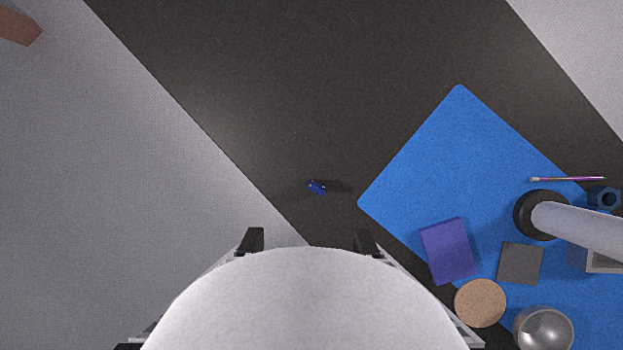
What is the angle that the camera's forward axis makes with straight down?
Approx. 5 degrees.
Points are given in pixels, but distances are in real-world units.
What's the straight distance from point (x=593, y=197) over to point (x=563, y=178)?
Approx. 0.060m.
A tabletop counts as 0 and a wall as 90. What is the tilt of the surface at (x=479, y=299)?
Approx. 0 degrees.
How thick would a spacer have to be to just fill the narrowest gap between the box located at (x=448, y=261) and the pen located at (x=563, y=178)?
Approx. 0.139m.
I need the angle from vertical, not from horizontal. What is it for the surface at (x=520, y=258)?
Approx. 90 degrees.
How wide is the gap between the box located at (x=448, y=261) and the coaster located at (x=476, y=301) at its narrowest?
Approx. 0.017m.
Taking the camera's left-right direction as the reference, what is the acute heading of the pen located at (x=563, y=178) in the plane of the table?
Approx. 1 degree.
